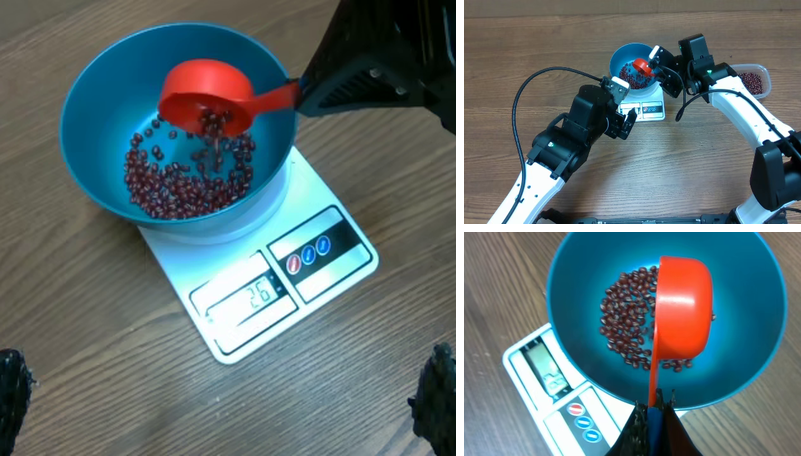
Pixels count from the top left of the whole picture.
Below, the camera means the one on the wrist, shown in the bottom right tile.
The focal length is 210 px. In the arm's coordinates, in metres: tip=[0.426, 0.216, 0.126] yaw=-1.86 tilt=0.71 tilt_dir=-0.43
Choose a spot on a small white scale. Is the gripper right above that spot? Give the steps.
Small white scale: pixel (539, 372)
Where the gripper would land: (645, 405)
Offset right in the image ≈ -0.106 m
Offset up in the image ≈ 0.030 m
Image right, in the arm's axes = (cos(yaw), sin(yaw)) = (cos(-1.86), sin(-1.86)) = (-0.285, -0.958)
Image up, in the arm's axes = (-sin(yaw), cos(yaw)) = (0.958, -0.285)
Move = offset right × image right + offset up × image up = -0.106 × (-0.285, -0.958) + 0.030 × (0.958, -0.285) = (0.059, 0.093) m
Goal = tip + move = (0.426, 0.216) + (0.059, 0.093) = (0.485, 0.309) m
Distance to move = √(0.059² + 0.093²) = 0.110 m
Lined up (within 0.02 m)? 0.110 ≥ 0.02, so no
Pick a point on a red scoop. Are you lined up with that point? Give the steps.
Red scoop: pixel (680, 314)
Where the gripper would land: (645, 405)
Offset right in the image ≈ 0.010 m
Offset up in the image ≈ 0.048 m
Image right, in the arm's axes = (cos(yaw), sin(yaw)) = (cos(-1.86), sin(-1.86)) = (-0.285, -0.958)
Image up, in the arm's axes = (-sin(yaw), cos(yaw)) = (0.958, -0.285)
Move = offset right × image right + offset up × image up = 0.010 × (-0.285, -0.958) + 0.048 × (0.958, -0.285) = (0.043, -0.023) m
Goal = tip + move = (0.426, 0.216) + (0.043, -0.023) = (0.469, 0.193) m
Distance to move = √(0.043² + (-0.023)²) = 0.049 m
Lined up (within 0.02 m)? 0.049 ≥ 0.02, so no
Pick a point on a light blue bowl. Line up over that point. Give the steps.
Light blue bowl: pixel (746, 300)
Where the gripper would land: (645, 405)
Offset right in the image ≈ 0.081 m
Offset up in the image ≈ 0.089 m
Image right, in the arm's axes = (cos(yaw), sin(yaw)) = (cos(-1.86), sin(-1.86)) = (-0.285, -0.958)
Image up, in the arm's axes = (-sin(yaw), cos(yaw)) = (0.958, -0.285)
Move = offset right × image right + offset up × image up = 0.081 × (-0.285, -0.958) + 0.089 × (0.958, -0.285) = (0.062, -0.103) m
Goal = tip + move = (0.426, 0.216) + (0.062, -0.103) = (0.488, 0.113) m
Distance to move = √(0.062² + (-0.103)²) = 0.120 m
Lined up before moving (within 0.02 m)? 0.120 ≥ 0.02, so no
